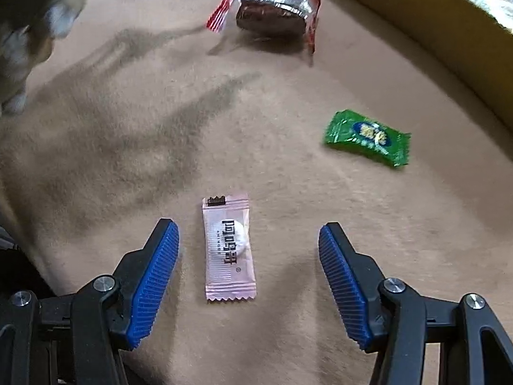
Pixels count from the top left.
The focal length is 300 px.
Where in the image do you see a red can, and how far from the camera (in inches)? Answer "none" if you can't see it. none
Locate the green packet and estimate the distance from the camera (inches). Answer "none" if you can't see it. (367,136), 6 inches
